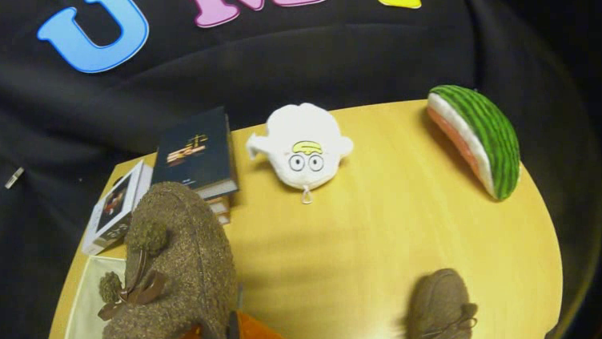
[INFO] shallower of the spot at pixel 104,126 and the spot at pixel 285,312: the spot at pixel 285,312
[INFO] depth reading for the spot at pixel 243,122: 787 millimetres
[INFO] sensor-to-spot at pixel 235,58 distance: 645 millimetres
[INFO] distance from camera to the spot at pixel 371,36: 661 millimetres
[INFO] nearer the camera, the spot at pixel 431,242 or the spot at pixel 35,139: the spot at pixel 431,242
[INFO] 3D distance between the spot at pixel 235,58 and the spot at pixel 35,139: 776 millimetres
